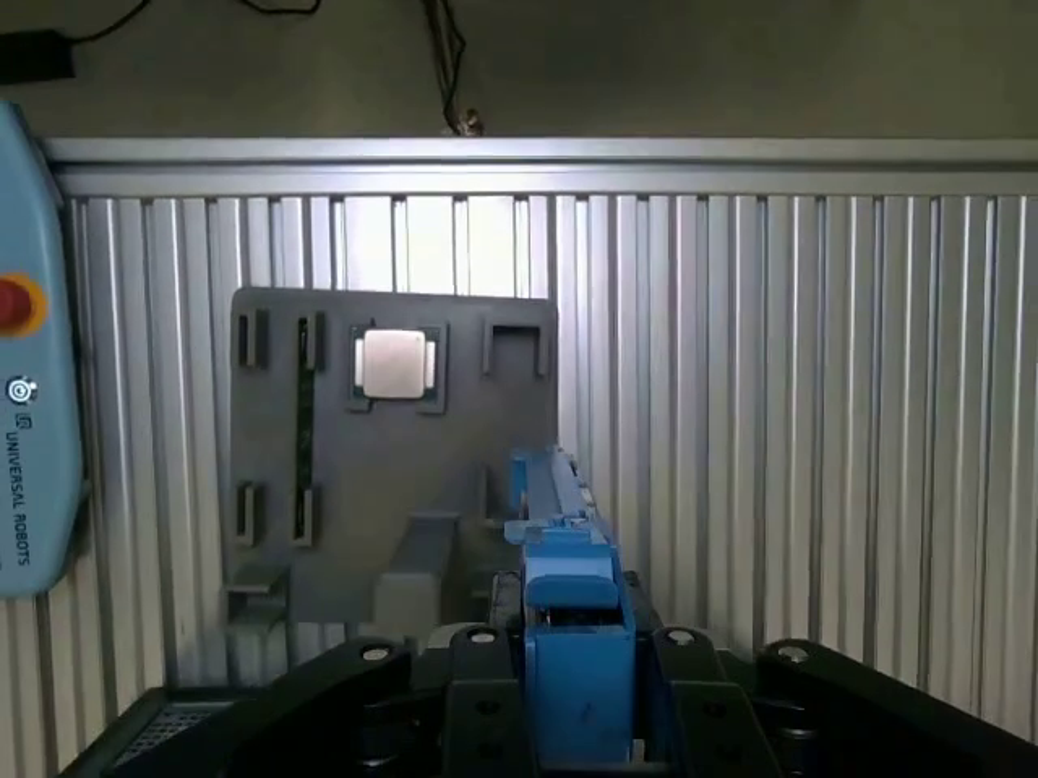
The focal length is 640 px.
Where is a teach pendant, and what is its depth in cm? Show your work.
Pixel: (34, 423)
Edge pixels: (42, 151), (42, 592)
Span in the image = 592 - 151 = 441 px
True span ≈ 26.2 cm
Depth = focal length · true span / span in the image = 640 · 26.2 / 441 = 38.0 cm
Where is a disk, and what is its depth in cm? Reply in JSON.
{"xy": [568, 602], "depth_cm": 12.1}
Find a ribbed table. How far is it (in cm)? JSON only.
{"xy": [777, 406], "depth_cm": 42.7}
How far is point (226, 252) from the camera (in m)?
0.40
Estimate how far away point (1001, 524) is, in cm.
44.1
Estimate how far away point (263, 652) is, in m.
0.42
